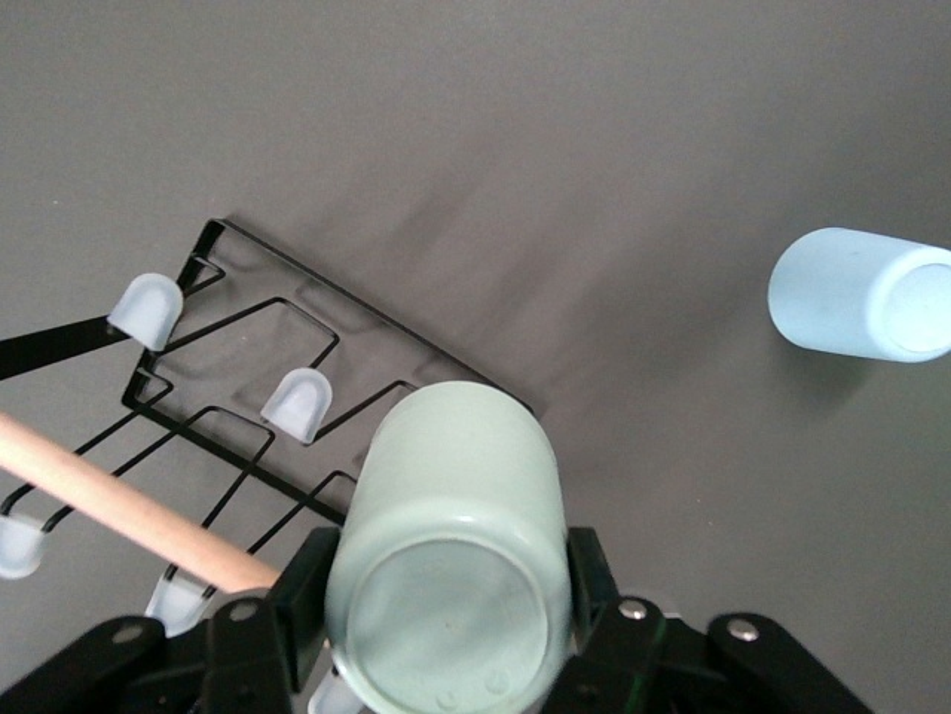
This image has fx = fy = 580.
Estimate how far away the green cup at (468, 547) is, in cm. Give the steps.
Physical size ≈ 5.2 cm
Edge pixels: (338, 547), (566, 547)
Size in pixels = 566 - 338 = 228 px
Distance from the camera = focal length · physical size / size in pixels = 580 · 5.2 / 228 = 13.2 cm
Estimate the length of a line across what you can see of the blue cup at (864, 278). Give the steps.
Physical size ≈ 6.7 cm
Edge pixels: (854, 356), (870, 234)
Size in pixels = √((870 - 854)² + (356 - 234)²) = 123 px
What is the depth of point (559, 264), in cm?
35.2
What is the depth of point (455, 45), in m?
0.325
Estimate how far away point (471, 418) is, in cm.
17.2
